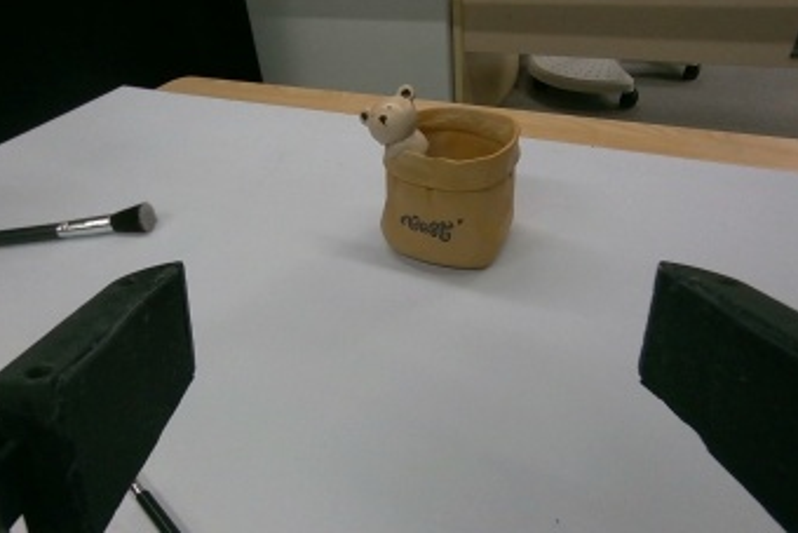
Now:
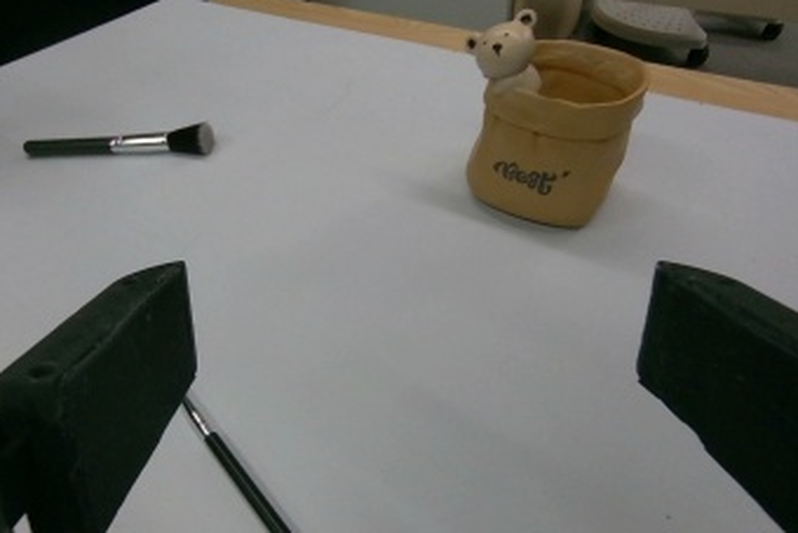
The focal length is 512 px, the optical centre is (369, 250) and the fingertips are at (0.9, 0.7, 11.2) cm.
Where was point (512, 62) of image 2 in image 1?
[398, 130]
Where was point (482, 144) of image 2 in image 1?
[388, 202]
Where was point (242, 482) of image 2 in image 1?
out of view
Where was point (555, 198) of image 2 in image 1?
[455, 243]
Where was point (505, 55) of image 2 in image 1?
[391, 124]
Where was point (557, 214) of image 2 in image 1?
[461, 258]
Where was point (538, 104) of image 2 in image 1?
[425, 163]
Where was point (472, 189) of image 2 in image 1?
[389, 241]
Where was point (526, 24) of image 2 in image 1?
[406, 97]
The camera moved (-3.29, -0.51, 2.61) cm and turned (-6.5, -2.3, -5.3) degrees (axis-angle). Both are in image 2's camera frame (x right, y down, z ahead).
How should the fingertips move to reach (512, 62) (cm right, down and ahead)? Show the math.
Match in image 1: (398, 130)
Lens distortion: small
With the camera's turn undone = (398, 130) rotated by (6.5, 2.3, 5.3) degrees = (434, 71)
Parallax in x = 434 - 512 = -78 px
Pixels from centre = 434 - 369 = 65 px
Depth = (focal length * move right - pixels from centre * move ahead) / parallax = (512 * (-3.29) - 65 * 2.61) / (-78) = (-1684.48 - 169.65) / (-78) = -1854.13 / (-78) = 23.8 cm
Right of the camera = (x - centre x) * depth / focal length = (512 - 369) * 23.8 / 512 = 6.6 cm
Down from the camera = (y - centre y) * depth / focal length = (62 - 250) * 23.8 / 512 = -8.7 cm
Offset = (right, down, depth) - fingertips = (6.6, -8.7, 23.8) - (0.9, 0.7, 11.2) = (5.7, -9.4, 12.6) cm
Between the fingers? no
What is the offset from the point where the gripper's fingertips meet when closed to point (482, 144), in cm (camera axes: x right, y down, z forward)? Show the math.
Match in image 1: (388, 202)
Lens distortion: small
With the camera's turn undone = (388, 202) rotated by (6.5, 2.3, 5.3) degrees = (416, 145)
Parallax in x = 416 - 482 = -66 px
Pixels from centre = 416 - 369 = 47 px
Depth = (focal length * move right - pixels from centre * move ahead) / parallax = (512 * (-3.29) - 47 * 2.61) / (-66) = (-1684.48 - 122.67) / (-66) = -1807.15 / (-66) = 27.4 cm
Right of the camera = (x - centre x) * depth / focal length = (482 - 369) * 27.4 / 512 = 6.0 cm
Down from the camera = (y - centre y) * depth / focal length = (144 - 250) * 27.4 / 512 = -5.7 cm
Offset = (right, down, depth) - fingertips = (6.0, -5.7, 27.4) - (0.9, 0.7, 11.2) = (5.1, -6.4, 16.2) cm
Between the fingers? no
